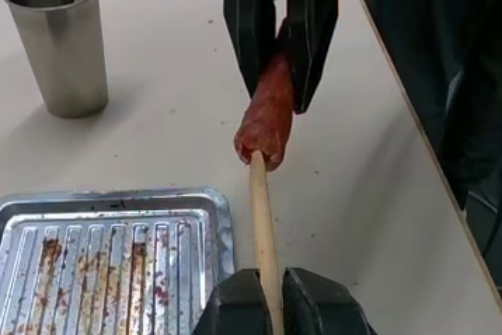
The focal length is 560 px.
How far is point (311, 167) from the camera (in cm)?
35.7
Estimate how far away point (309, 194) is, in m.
0.339
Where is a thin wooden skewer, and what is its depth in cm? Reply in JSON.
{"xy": [261, 222], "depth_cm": 12.1}
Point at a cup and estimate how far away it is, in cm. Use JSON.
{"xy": [69, 39], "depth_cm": 36.0}
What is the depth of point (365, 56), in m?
0.450
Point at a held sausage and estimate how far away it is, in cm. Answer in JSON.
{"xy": [267, 108], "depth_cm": 16.9}
